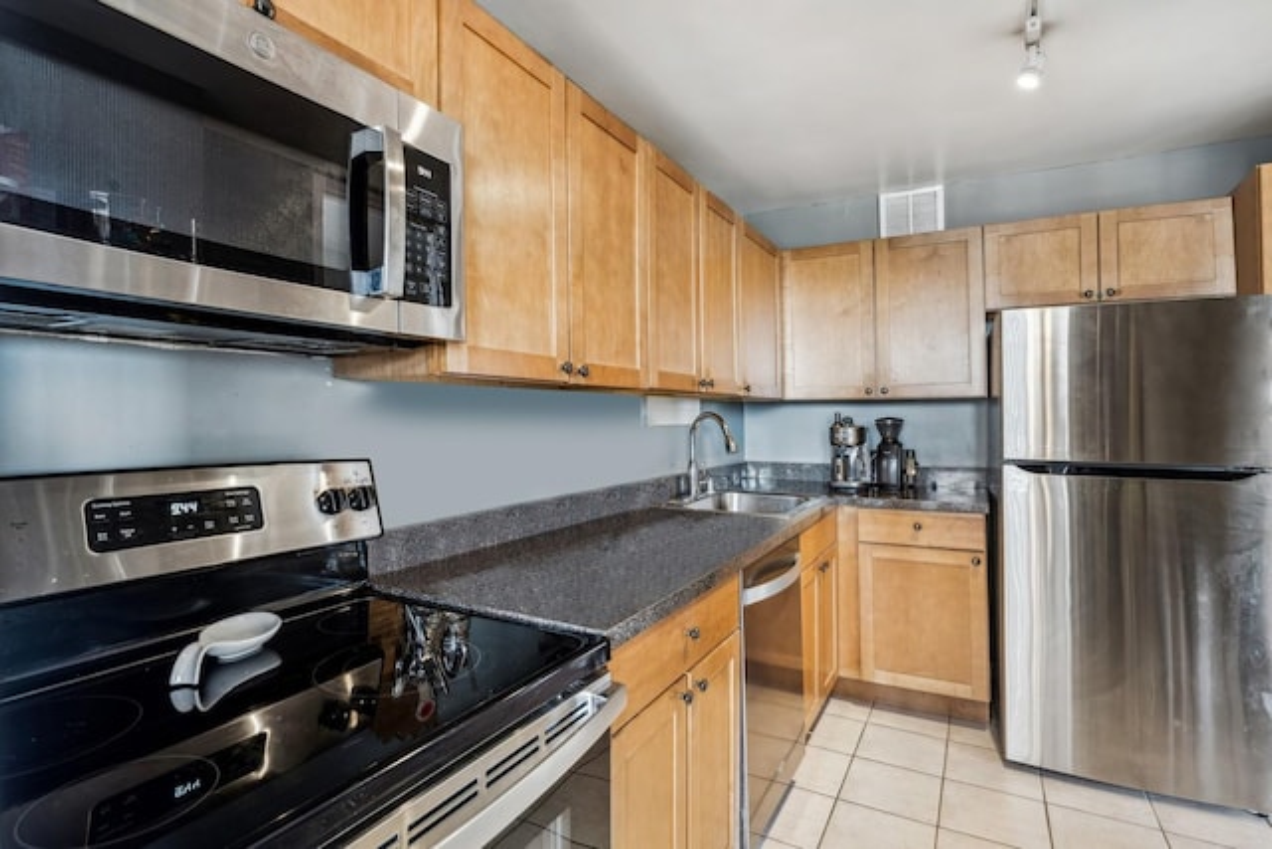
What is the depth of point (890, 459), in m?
3.02
